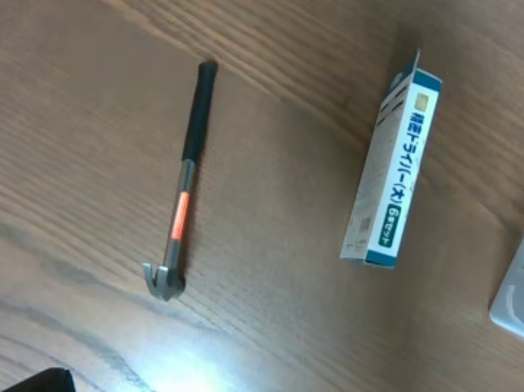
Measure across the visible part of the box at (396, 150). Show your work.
Real span ≈ 13.3 cm
Edge pixels: (367, 262), (418, 70)
Span in the image = √((418 - 367)² + (262 - 70)²) = 199 px
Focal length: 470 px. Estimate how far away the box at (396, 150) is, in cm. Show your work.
Distance from the camera = focal length · real span / span in the image = 470 · 13.3 / 199 = 31.4 cm
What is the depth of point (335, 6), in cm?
39.5
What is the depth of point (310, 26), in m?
0.391
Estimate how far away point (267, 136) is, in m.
0.379
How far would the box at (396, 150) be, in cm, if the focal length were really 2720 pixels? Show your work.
Distance from the camera = focal length · real span / span in the image = 2720 · 13.3 / 199 = 181.8 cm
